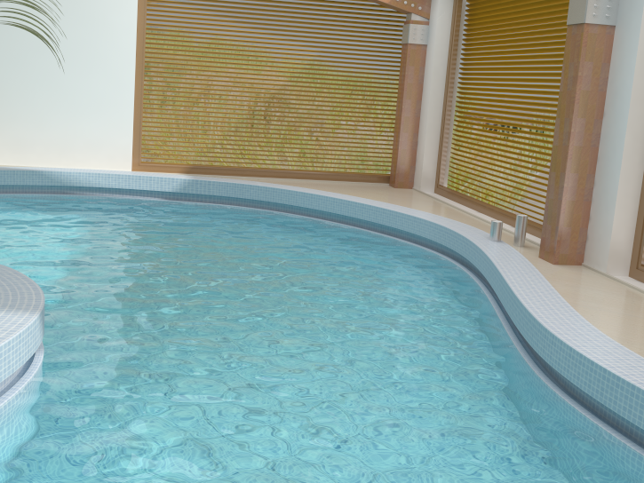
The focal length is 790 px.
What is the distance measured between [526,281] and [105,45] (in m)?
7.48

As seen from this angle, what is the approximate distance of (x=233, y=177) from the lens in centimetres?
1195

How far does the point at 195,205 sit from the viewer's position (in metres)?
10.8

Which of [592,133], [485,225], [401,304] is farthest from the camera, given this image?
[485,225]

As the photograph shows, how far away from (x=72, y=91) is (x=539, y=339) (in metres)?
8.33

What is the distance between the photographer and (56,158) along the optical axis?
11.4 meters

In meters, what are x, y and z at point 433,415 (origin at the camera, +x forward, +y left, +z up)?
(4.42, -0.61, -0.96)

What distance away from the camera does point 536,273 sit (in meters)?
6.66

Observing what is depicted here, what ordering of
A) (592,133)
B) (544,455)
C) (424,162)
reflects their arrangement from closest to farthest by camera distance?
(544,455) < (592,133) < (424,162)

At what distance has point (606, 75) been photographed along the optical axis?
23.5 feet

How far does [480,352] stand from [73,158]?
7798 mm

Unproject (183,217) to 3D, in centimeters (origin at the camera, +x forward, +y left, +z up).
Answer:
(976, 173, 29)

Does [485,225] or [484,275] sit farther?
[485,225]

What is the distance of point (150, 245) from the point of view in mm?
8074

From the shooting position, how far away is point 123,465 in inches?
140

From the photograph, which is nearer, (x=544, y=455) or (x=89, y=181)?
(x=544, y=455)

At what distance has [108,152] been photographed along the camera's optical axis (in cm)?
1151

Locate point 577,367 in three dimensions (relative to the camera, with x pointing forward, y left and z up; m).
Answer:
(4.68, -1.49, -0.73)

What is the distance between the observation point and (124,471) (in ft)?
11.5

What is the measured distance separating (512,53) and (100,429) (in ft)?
26.1

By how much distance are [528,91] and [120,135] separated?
19.0 feet

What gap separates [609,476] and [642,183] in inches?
150

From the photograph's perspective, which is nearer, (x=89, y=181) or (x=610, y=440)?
(x=610, y=440)
